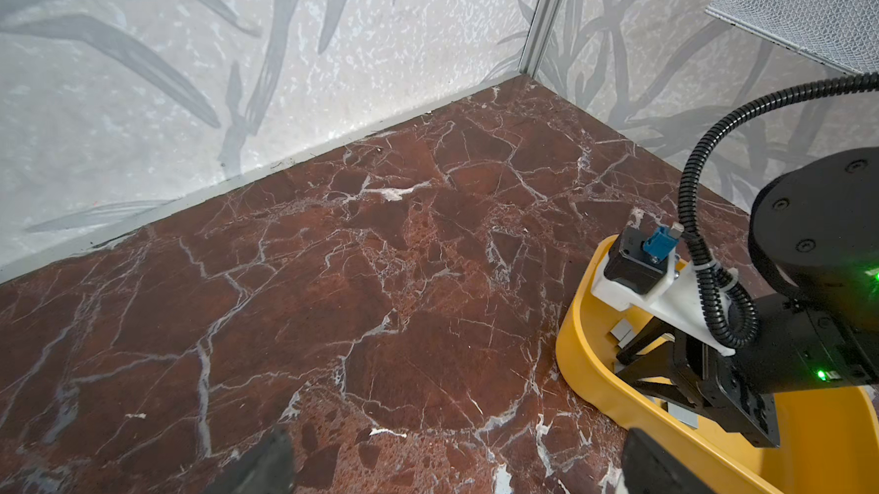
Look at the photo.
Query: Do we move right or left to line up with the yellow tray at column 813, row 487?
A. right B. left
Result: A
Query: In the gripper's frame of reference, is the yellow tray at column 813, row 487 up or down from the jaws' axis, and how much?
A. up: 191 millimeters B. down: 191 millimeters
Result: B
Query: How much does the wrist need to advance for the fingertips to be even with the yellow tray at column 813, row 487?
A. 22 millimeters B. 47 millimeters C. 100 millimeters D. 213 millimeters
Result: C
